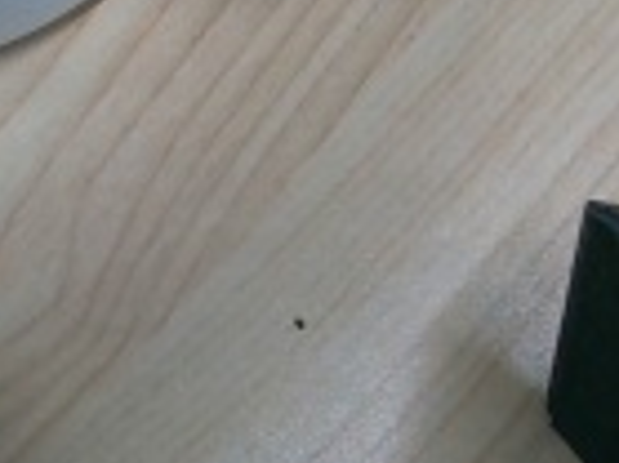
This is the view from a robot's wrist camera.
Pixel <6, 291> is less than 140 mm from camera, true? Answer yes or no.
yes
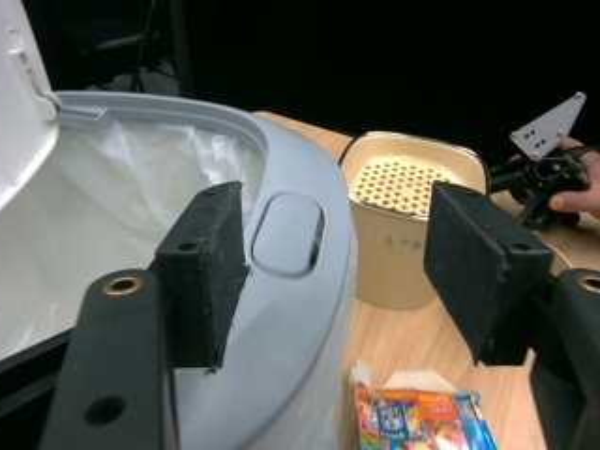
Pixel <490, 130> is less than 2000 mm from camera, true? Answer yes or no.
yes
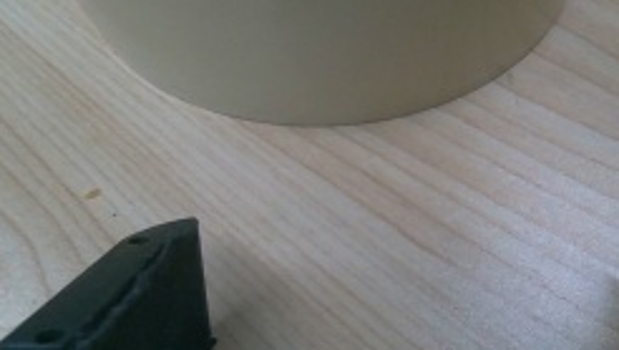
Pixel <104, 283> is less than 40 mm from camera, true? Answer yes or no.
no
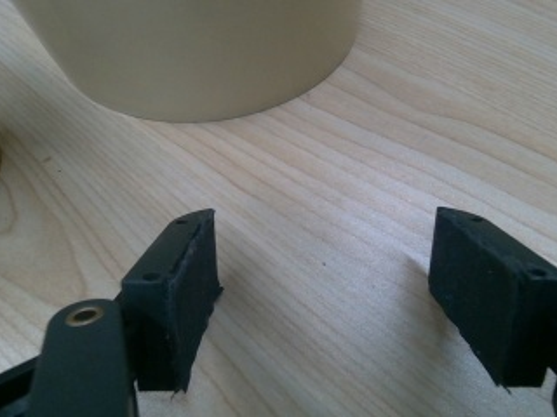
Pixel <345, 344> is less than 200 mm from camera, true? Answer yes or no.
yes
